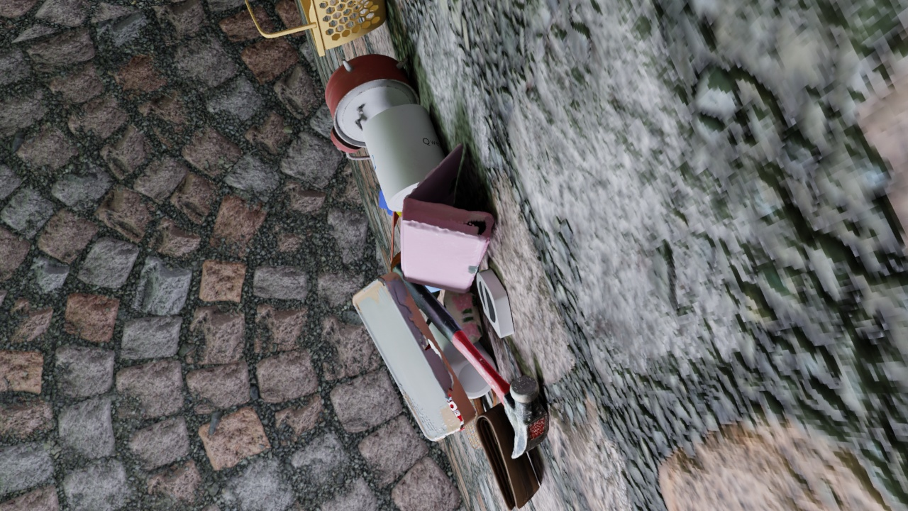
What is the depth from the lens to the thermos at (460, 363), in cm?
98.1
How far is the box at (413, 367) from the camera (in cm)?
85.5
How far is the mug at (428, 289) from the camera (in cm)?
115.8
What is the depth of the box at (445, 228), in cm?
73.2
